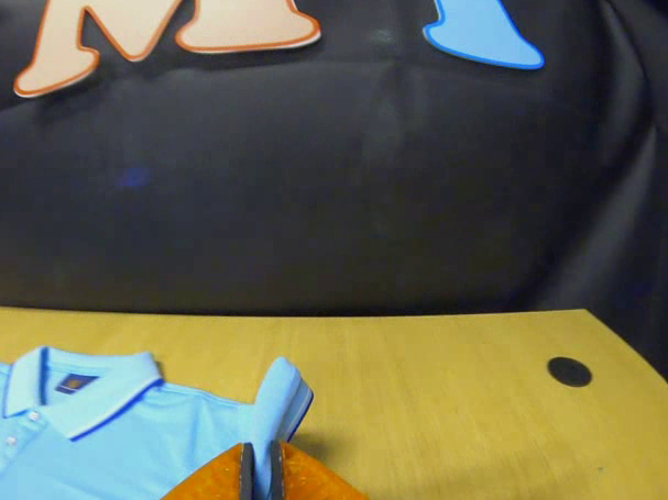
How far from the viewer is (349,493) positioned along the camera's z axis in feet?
0.263

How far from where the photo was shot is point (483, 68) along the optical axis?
34.0 cm

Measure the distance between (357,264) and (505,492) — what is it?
1.011 ft

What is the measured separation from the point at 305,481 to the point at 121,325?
38.0cm

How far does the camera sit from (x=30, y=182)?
30.9cm

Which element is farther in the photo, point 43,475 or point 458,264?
point 458,264

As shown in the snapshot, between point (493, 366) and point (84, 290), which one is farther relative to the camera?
point (84, 290)

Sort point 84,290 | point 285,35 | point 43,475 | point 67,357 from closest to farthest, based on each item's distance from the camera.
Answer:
point 43,475 → point 67,357 → point 285,35 → point 84,290

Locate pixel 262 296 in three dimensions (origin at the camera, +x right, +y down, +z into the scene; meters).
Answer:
(-0.085, 0.062, 0.409)

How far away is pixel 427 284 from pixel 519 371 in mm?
169

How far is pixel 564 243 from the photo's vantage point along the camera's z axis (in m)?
0.439

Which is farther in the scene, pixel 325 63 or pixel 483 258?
pixel 483 258

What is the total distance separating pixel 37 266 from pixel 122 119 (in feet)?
0.847

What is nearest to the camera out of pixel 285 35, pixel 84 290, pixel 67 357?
pixel 67 357

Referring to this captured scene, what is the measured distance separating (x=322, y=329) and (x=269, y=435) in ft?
0.857

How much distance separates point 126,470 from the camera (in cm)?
15.6

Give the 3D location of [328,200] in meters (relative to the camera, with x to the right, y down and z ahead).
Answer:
(-0.005, -0.060, 0.375)

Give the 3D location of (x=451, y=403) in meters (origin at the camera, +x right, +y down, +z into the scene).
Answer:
(0.107, 0.142, 0.261)

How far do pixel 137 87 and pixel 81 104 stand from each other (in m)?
0.073

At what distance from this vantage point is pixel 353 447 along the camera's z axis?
0.212 m

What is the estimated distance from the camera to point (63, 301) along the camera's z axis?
0.377 meters

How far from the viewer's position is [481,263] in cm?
42.5

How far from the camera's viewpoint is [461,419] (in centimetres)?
24.1
